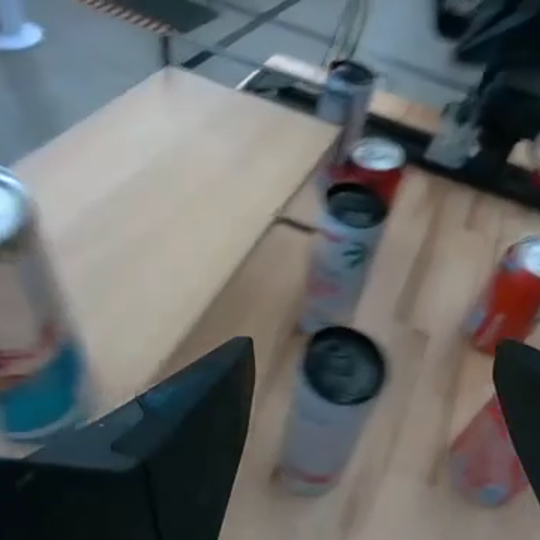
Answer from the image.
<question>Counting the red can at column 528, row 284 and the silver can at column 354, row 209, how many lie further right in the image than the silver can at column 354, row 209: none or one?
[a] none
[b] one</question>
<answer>[b] one</answer>
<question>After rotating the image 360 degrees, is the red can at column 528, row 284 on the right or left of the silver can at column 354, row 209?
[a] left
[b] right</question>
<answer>[b] right</answer>
